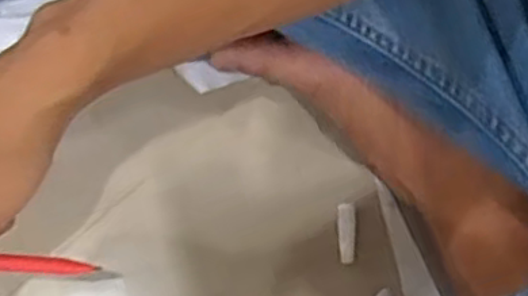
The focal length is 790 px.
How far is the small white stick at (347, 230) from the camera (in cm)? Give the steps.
Opposite edges: (346, 203), (346, 265)
Real span ~ 4.0 cm
Span in pixels = 265 - 203 = 62 px
Depth = focal length * real span / span in pixels = 790 * 4.0 / 62 = 51.0 cm
